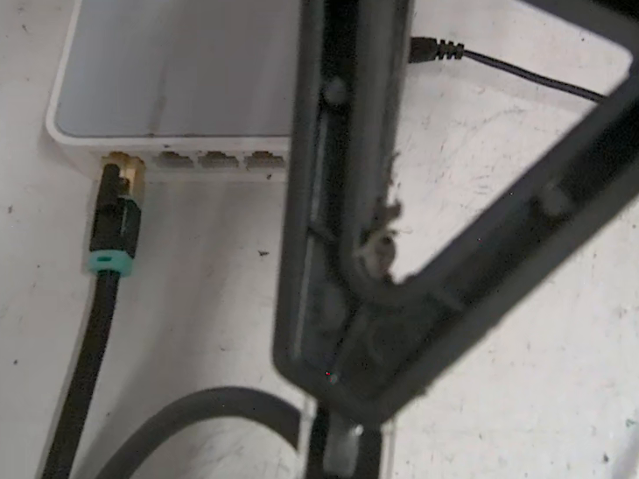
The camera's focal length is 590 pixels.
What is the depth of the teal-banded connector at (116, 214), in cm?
17.5
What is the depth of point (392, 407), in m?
0.065
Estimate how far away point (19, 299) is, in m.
0.183
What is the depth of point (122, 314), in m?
0.179
